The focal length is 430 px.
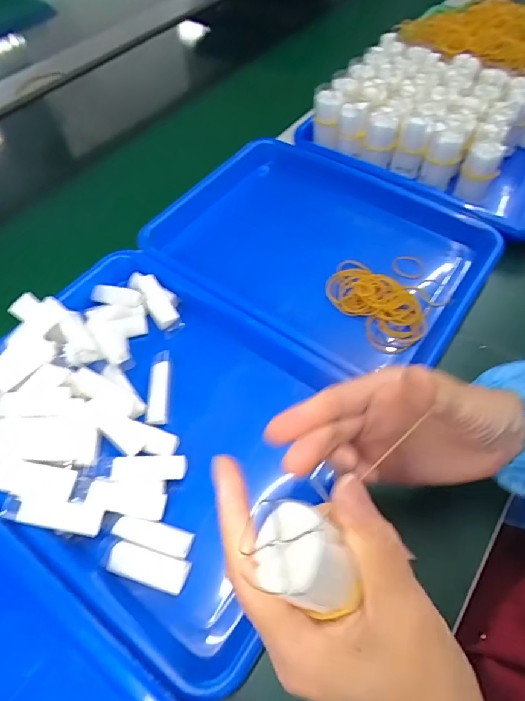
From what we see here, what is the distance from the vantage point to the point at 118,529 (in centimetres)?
31.2

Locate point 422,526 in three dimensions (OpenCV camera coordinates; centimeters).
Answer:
(13.9, 15.2, 37.0)

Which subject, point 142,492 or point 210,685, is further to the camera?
point 142,492

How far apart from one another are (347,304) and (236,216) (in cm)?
19.1

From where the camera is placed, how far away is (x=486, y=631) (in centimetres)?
28.4

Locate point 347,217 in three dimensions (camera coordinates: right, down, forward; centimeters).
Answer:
(10.5, -16.3, 52.6)

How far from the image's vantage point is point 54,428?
34.8 centimetres

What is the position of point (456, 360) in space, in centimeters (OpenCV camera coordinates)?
(18.5, 0.9, 40.5)

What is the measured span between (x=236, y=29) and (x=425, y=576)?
1.12m

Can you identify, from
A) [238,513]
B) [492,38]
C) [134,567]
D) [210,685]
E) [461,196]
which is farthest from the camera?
[492,38]

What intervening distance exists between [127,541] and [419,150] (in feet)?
1.67

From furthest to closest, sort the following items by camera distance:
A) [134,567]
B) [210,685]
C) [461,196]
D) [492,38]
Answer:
[492,38] → [461,196] → [134,567] → [210,685]

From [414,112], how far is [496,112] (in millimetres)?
92

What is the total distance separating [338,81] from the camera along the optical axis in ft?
1.75

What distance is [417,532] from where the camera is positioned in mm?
369

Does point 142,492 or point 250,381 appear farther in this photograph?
point 250,381

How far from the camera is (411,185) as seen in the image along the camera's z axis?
1.625 feet

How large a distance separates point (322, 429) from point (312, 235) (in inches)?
13.14

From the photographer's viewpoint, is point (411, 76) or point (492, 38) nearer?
point (411, 76)

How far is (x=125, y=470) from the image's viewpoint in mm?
334

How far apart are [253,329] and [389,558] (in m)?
0.25

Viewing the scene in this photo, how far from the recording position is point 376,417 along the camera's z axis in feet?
0.86

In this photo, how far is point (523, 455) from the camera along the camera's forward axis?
0.27 meters
